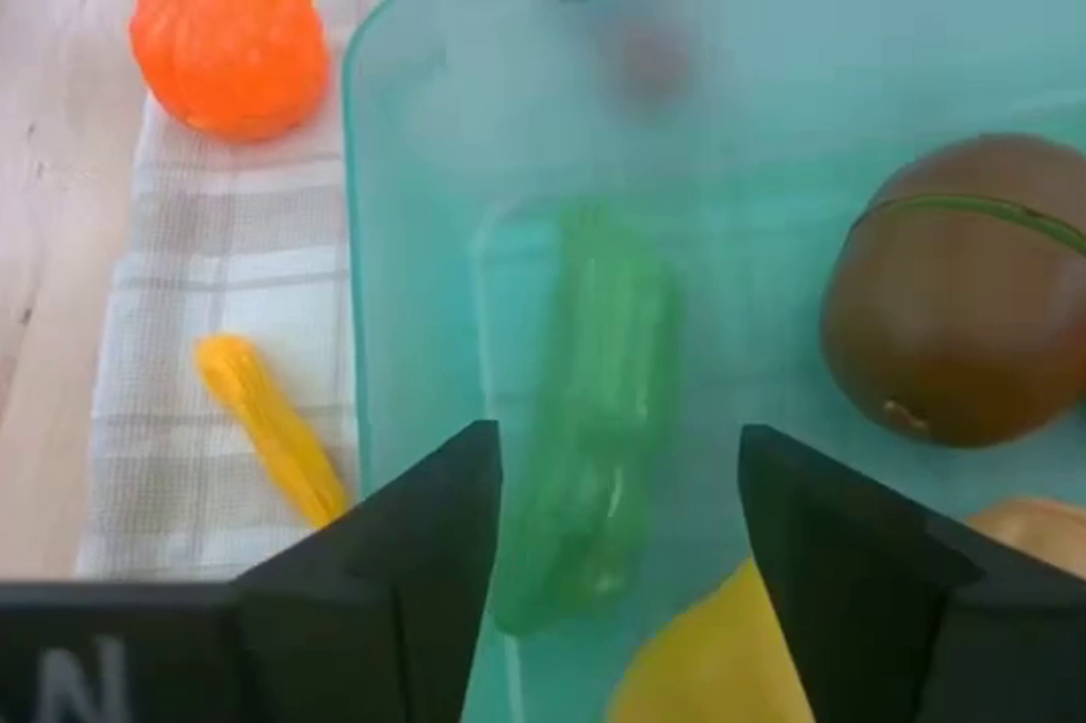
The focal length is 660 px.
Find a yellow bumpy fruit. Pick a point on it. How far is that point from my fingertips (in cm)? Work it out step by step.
Where the fingertips would meet: at (620, 471), depth ≈ 10.9 cm
Yellow bumpy fruit: at (233, 372), depth ≈ 16.8 cm
Ahead = object depth - fingertip depth = 16.8 - 10.9 = 5.9 cm
Right of the fingertips ≈ -9.4 cm
Down from the fingertips ≈ -1.5 cm
Total distance = √(ahead² + right² + down²) = √(5.9² + (-9.4)² + (-1.5)²) = 11.2 cm
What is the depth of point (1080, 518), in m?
0.115
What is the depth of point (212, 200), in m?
0.194
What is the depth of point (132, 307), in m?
0.182
